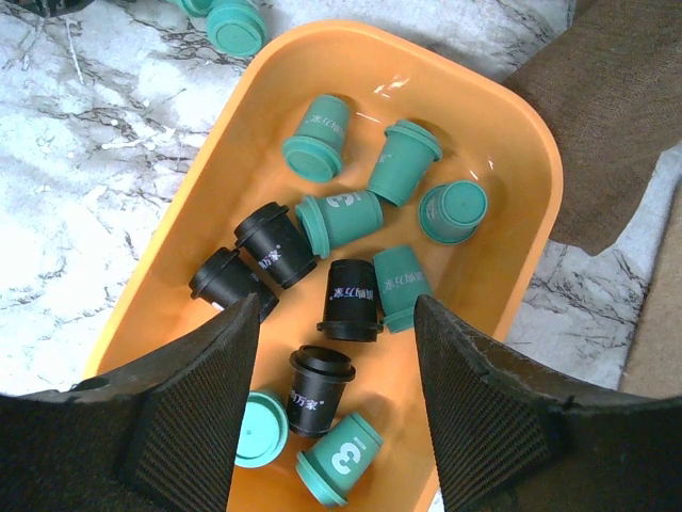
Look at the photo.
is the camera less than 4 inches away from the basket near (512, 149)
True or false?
False
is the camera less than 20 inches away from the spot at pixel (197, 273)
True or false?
True
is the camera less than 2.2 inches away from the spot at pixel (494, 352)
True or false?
False
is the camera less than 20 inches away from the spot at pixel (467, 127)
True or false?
True
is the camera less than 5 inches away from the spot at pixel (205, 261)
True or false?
False
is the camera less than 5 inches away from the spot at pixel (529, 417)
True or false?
True
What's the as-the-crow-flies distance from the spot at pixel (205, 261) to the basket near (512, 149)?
Approx. 7.1 inches
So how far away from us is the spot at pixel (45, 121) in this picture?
Approx. 10.5 inches
